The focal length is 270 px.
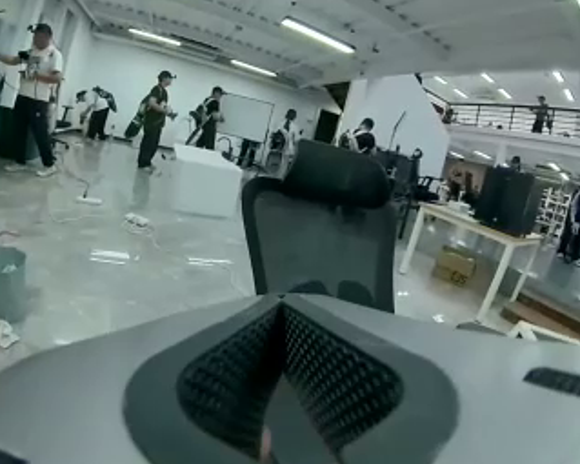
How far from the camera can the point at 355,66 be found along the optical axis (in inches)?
170.83

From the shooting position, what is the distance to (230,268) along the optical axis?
7.104ft

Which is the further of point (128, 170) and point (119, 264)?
point (128, 170)

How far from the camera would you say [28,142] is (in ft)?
8.380

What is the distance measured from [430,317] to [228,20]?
4.777 m

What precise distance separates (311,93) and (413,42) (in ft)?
7.819

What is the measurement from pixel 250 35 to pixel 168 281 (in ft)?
15.218

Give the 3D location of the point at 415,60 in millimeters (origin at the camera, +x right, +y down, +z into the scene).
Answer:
(2069, -2626, 3600)

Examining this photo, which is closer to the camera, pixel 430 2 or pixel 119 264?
pixel 119 264

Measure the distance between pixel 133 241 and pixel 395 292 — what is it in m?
2.277

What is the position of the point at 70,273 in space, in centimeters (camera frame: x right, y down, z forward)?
(-131.0, 32.0, 142.6)

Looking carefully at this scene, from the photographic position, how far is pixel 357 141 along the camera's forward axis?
11.787 ft

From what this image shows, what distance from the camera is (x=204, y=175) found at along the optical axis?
2.923 m

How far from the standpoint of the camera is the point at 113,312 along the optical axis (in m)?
1.331

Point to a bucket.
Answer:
[2,281]

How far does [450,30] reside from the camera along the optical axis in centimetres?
262.2

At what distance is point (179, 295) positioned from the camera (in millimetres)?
1667

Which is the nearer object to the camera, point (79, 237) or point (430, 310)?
point (79, 237)
